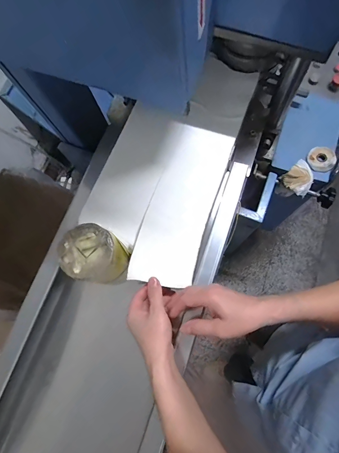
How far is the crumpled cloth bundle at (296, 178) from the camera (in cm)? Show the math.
Edges: (285, 188), (309, 166)
Actual size ~ 8.8 cm
Size in pixels = sqrt((309 - 285)**2 + (188 - 166)**2) = 33 px
Focal length ~ 270 px
Distance = focal length * actual size / size in pixels = 270 * 8.8 / 33 = 72.0 cm
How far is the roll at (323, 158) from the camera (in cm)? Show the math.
Edges: (306, 159), (336, 159)
Actual size ~ 8.4 cm
Size in pixels = 336 - 306 = 30 px
Distance = focal length * actual size / size in pixels = 270 * 8.4 / 30 = 75.6 cm
